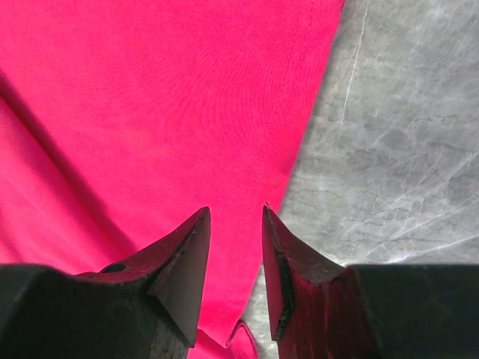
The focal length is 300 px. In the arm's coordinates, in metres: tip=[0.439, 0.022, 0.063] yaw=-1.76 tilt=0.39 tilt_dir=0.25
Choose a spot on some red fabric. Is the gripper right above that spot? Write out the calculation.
Red fabric: pixel (148, 111)
Going straight down, the gripper lands at: (251, 170)
Gap right in the picture ≈ -0.064 m
Gap up in the picture ≈ 0.037 m
Picture right, in the arm's axes = (cos(yaw), sin(yaw)) = (cos(-1.76), sin(-1.76)) = (-0.188, -0.982)
Picture up, in the arm's axes = (-sin(yaw), cos(yaw)) = (0.982, -0.188)
Move = gap right × picture right + gap up × picture up = -0.064 × (-0.188, -0.982) + 0.037 × (0.982, -0.188) = (0.048, 0.056) m
New position = tip + move = (0.439, 0.022) + (0.048, 0.056) = (0.487, 0.078) m
Length of the move = √(0.048² + 0.056²) = 0.074 m
Lined up (within 0.02 m)? 0.074 ≥ 0.02, so no
